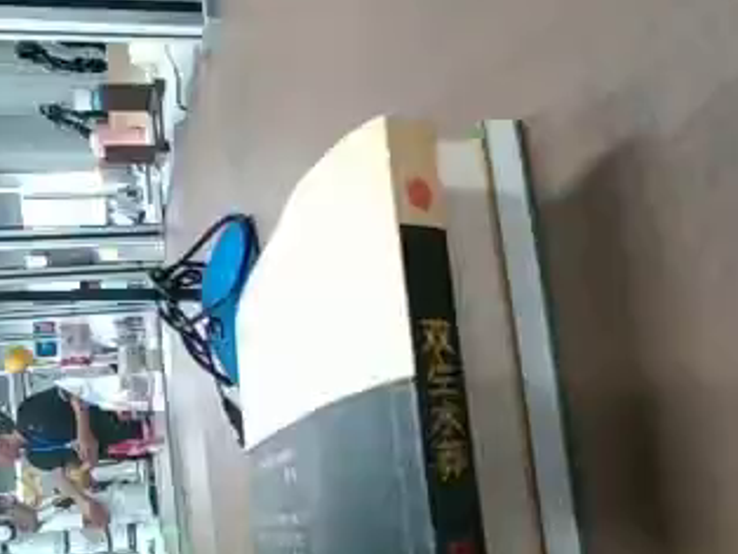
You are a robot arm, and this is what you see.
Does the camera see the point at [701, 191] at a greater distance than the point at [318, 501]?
No.

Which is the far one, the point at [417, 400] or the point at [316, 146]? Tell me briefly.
That's the point at [316, 146].

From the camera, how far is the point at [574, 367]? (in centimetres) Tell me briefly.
Roughly 20.2 cm from the viewpoint.

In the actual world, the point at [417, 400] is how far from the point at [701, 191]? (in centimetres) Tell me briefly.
Estimated: 6.1 cm.

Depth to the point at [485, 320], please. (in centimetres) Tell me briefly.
It's roughly 20.3 cm from the lens.

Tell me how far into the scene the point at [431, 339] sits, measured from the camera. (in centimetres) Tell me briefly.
Looks like 16.3 cm.

